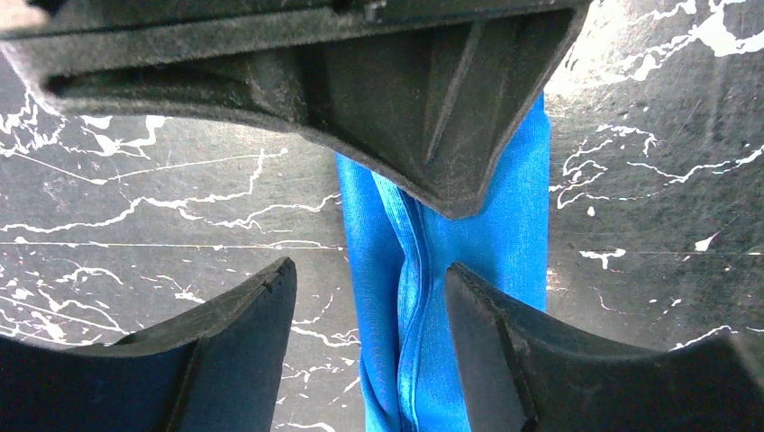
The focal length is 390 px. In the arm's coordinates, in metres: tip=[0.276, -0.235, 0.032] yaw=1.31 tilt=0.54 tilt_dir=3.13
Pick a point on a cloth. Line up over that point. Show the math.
Cloth: pixel (406, 242)
Where the gripper would land: (370, 260)
Error right in the picture ≈ 0.014 m
Error up in the picture ≈ 0.009 m
Picture right, in the arm's axes = (cos(yaw), sin(yaw)) = (cos(1.31), sin(1.31)) = (0.258, 0.966)
Picture up, in the arm's axes = (-sin(yaw), cos(yaw)) = (-0.966, 0.258)
Move = error right × picture right + error up × picture up = 0.014 × (0.258, 0.966) + 0.009 × (-0.966, 0.258) = (-0.005, 0.016) m
New position = tip + move = (0.276, -0.235) + (-0.005, 0.016) = (0.271, -0.219) m
Length of the move = √((-0.005)² + 0.016²) = 0.017 m
Lined up before moving (within 0.02 m)? 0.017 < 0.02, so yes
